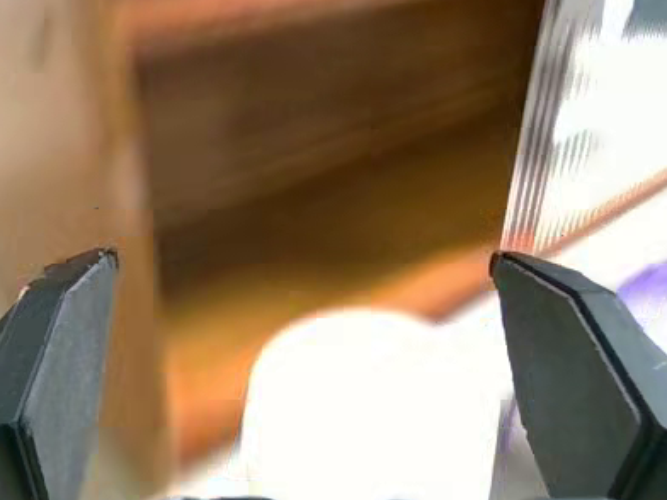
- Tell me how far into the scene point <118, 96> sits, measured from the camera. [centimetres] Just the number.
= 14.8
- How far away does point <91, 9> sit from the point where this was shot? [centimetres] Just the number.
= 13.7
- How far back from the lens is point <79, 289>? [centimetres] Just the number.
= 8.9
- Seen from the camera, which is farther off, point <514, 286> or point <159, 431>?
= point <159, 431>
